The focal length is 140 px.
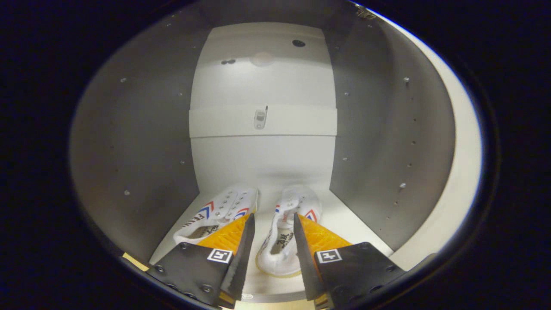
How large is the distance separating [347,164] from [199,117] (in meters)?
0.33

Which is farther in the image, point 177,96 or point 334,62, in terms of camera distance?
point 334,62

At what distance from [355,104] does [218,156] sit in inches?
12.03

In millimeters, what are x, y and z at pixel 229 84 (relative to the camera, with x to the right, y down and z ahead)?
(-106, -188, 249)

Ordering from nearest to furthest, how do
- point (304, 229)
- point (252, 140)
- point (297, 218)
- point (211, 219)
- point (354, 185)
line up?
point (304, 229) → point (297, 218) → point (211, 219) → point (354, 185) → point (252, 140)

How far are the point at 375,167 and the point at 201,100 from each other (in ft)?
1.20

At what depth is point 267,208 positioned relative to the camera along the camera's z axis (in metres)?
0.26

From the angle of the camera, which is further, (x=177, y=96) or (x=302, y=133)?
(x=302, y=133)

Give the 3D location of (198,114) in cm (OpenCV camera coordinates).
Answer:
(-17.5, -11.4, 25.6)

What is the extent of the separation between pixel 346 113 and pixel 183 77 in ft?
1.16

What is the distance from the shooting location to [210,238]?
0.285 ft

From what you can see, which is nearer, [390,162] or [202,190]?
[390,162]

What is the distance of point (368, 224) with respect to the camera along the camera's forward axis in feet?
0.59

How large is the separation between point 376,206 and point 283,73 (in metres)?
0.34

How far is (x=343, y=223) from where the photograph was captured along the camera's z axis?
0.657 ft

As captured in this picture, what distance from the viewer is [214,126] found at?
0.885ft

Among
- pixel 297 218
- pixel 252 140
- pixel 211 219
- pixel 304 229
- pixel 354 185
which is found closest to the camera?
pixel 304 229

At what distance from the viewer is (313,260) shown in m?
0.06

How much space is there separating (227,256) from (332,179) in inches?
12.28

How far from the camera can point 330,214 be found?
0.23 metres

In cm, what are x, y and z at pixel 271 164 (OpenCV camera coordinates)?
(-1.7, 0.9, 30.8)

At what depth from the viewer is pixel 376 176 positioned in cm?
18.0

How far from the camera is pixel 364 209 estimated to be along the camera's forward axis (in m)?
0.20
